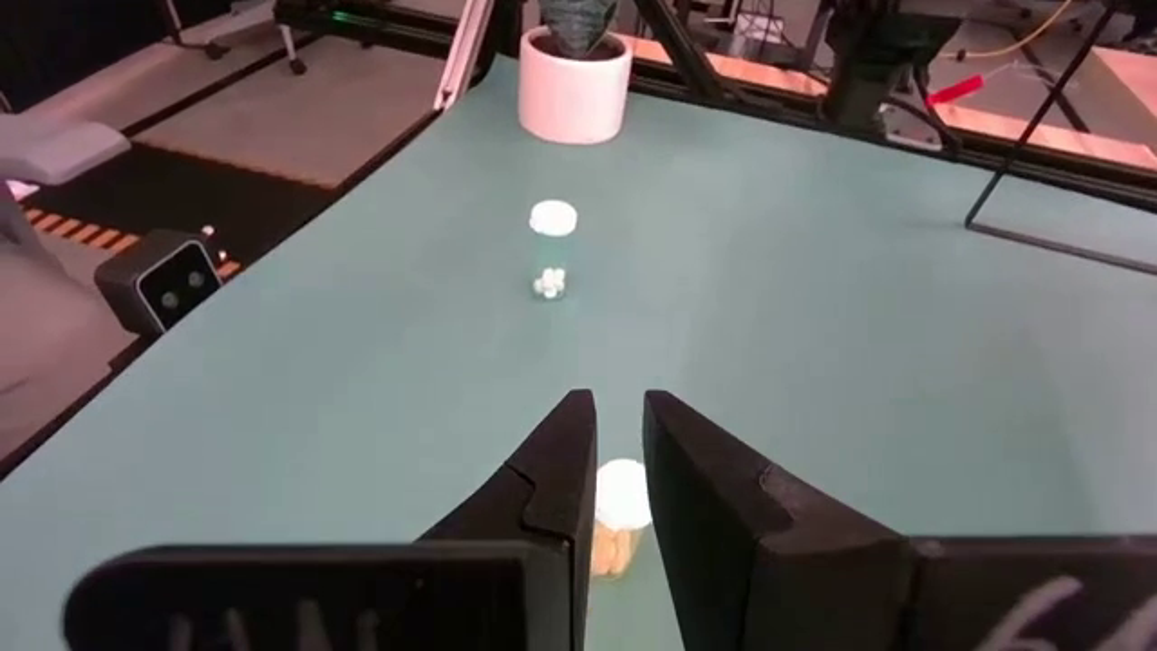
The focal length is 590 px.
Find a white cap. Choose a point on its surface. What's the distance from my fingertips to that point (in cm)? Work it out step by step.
Where the fingertips would meet: at (631, 423), depth: about 10.9 cm
White cap: at (620, 480), depth: about 22.3 cm
Forward = object depth - fingertip depth = 22.3 - 10.9 = 11.4 cm
Right of the fingertips: about 0.7 cm
Down from the fingertips: about 4.1 cm
Straight-line distance = sqrt(forward^2 + right^2 + down^2) = sqrt(11.4^2 + 0.7^2 + 4.1^2) = 12.1 cm
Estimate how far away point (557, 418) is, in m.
0.092
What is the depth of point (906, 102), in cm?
54.9
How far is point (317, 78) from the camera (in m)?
2.492
